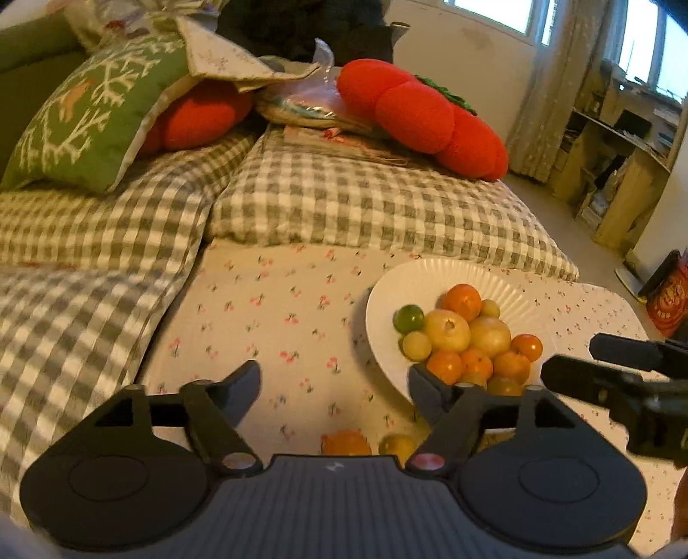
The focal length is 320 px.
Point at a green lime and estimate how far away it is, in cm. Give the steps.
Location: (409, 317)
Endpoints: (393, 323), (423, 314)
Apparent size = sqrt((423 - 393)**2 + (323 - 314)**2) = 31 px
Real size ~ 2.9 cm
Depth = focal length * real size / apparent size = 320 * 2.9 / 31 = 29.9 cm
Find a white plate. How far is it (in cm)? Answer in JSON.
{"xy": [419, 282], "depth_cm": 33.9}
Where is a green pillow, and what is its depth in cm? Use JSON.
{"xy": [87, 134], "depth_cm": 27.3}
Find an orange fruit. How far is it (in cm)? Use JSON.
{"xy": [462, 299], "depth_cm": 30.3}
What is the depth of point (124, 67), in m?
0.285
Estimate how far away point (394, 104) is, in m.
0.421
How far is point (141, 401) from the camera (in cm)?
7.8
